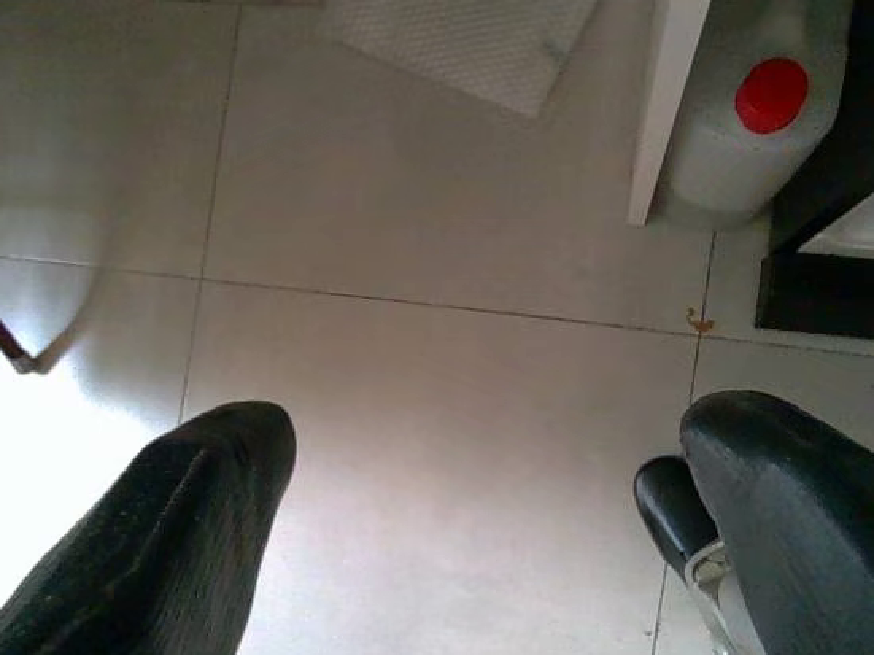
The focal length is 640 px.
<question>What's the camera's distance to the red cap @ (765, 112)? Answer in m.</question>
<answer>0.414 metres</answer>
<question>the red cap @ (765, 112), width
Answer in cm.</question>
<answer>4.2 centimetres</answer>
